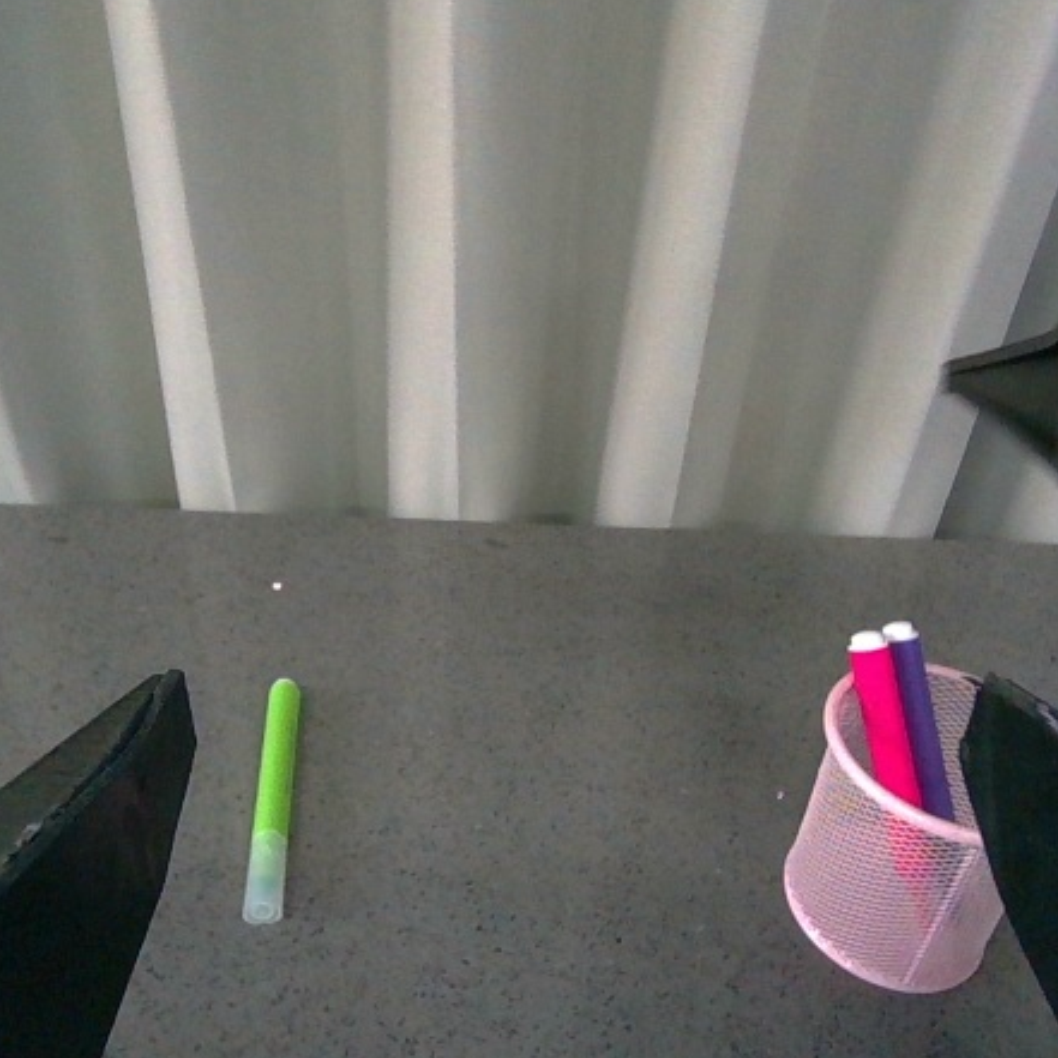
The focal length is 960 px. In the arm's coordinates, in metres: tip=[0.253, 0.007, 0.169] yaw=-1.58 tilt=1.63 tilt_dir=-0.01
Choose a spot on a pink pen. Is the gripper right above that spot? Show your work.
Pink pen: pixel (869, 648)
Where the gripper would land: below the image
Offset right in the image ≈ 0.139 m
Offset up in the image ≈ 0.211 m
Image right, in the arm's axes = (cos(yaw), sin(yaw)) = (cos(-1.58), sin(-1.58)) = (-0.009, -1.000)
Image up, in the arm's axes = (-sin(yaw), cos(yaw)) = (1.000, -0.009)
Move = offset right × image right + offset up × image up = 0.139 × (-0.009, -1.000) + 0.211 × (1.000, -0.009) = (0.210, -0.141) m
Goal = tip + move = (0.253, 0.007) + (0.210, -0.141) = (0.463, -0.134) m
Length of the move = √(0.210² + (-0.141)²) = 0.253 m
Lined up (within 0.02 m)? 0.253 ≥ 0.02, so no
